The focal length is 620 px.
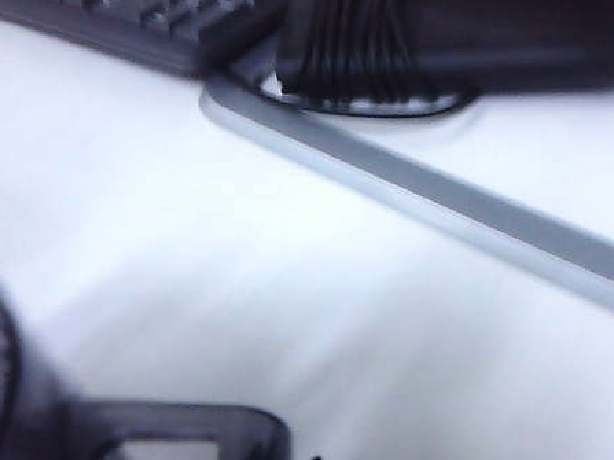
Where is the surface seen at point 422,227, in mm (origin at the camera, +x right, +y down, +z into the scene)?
(41, -1, 222)

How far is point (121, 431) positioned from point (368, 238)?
100 millimetres

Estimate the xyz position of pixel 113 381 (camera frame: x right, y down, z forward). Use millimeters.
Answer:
(-58, 46, 194)

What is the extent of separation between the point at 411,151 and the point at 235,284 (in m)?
0.089

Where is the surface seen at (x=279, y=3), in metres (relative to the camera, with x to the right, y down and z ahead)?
(-0.013, -0.109, 0.301)

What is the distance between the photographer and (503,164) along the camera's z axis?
0.237m

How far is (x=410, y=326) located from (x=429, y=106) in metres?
0.111

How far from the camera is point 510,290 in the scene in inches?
7.73

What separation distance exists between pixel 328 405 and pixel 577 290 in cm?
8.6

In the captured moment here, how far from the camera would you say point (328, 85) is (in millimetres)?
264

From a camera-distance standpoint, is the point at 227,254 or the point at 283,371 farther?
the point at 227,254

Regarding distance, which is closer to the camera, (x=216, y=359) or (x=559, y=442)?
(x=559, y=442)

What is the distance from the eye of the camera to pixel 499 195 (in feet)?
0.731

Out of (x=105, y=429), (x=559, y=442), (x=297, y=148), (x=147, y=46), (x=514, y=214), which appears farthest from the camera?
(x=147, y=46)

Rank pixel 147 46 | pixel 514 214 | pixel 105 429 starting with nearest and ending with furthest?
1. pixel 105 429
2. pixel 514 214
3. pixel 147 46

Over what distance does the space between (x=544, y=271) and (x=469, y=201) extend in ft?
0.122

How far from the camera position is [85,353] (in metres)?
0.203

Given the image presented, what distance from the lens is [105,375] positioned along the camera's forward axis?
0.643 feet

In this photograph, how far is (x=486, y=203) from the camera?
0.217m

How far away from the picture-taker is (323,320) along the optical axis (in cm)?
19.9

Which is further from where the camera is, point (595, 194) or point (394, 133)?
point (394, 133)

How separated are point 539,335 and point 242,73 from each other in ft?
0.585

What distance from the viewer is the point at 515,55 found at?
0.248 metres
